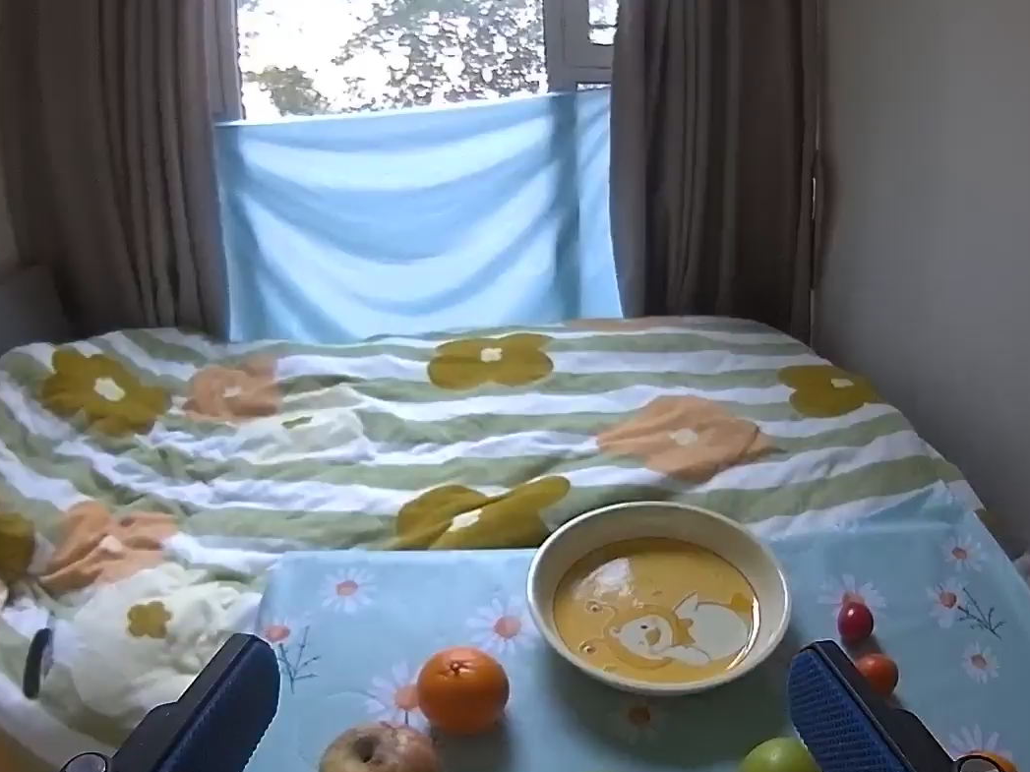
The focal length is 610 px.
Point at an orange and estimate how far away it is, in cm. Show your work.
Position in the image: (460, 684)
Endpoints: (417, 690), (509, 690)
Size in the image = 509 - 417 = 92 px
Physical size: about 5.8 cm
Depth = focal length * physical size / size in the image = 610 * 5.8 / 92 = 38.5 cm
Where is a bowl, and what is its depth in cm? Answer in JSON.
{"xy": [636, 520], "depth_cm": 52.1}
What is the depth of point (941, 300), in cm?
101.3
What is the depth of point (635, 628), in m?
0.440
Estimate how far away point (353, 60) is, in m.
1.309
